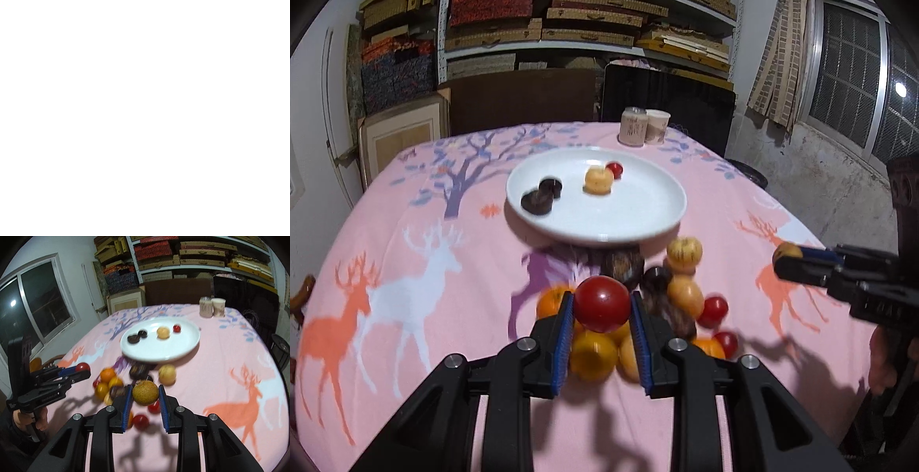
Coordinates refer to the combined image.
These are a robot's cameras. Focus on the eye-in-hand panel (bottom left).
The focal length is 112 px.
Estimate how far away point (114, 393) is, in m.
0.19
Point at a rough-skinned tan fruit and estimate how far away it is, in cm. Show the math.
Position in the image: (145, 393)
Edge pixels: (140, 382), (151, 403)
Apparent size = √((151 - 140)² + (403 - 382)²) = 24 px
True size ≈ 2.5 cm
Depth = focal length · true size / apparent size = 112 · 2.5 / 24 = 11.7 cm
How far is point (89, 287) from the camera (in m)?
1.22
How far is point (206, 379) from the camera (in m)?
0.22
